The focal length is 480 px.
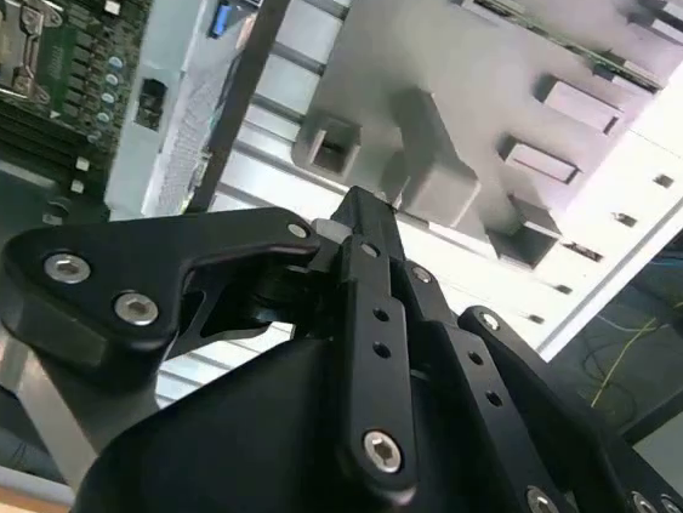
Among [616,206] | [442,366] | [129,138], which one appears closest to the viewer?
[442,366]

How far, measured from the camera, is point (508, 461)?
0.074 meters

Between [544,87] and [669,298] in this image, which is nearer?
[544,87]

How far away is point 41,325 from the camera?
0.069 meters

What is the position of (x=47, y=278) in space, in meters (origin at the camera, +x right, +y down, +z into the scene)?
(-0.044, 0.003, 0.071)

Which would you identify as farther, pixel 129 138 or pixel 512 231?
pixel 512 231

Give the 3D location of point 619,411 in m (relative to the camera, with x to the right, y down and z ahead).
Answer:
(0.979, 0.547, 1.717)

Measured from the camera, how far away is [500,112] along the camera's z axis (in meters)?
0.337

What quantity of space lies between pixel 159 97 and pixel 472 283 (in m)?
0.325

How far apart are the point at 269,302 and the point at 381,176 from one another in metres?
0.268

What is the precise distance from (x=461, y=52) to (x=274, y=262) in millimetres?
265

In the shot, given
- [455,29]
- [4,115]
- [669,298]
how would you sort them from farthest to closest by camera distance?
1. [669,298]
2. [4,115]
3. [455,29]

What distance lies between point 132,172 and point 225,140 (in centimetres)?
15.4

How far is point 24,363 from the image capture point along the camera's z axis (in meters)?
0.074

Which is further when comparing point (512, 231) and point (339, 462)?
point (512, 231)

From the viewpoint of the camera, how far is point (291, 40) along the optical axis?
320 mm

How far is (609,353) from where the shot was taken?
155.8 centimetres

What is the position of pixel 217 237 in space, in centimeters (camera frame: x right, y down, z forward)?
(-2.6, -0.4, 10.1)

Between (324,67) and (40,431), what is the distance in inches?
11.93

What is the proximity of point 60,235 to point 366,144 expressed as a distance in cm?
29.3

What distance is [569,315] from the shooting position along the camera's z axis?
0.451m

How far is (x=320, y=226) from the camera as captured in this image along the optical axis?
136 mm

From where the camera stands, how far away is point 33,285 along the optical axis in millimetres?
69
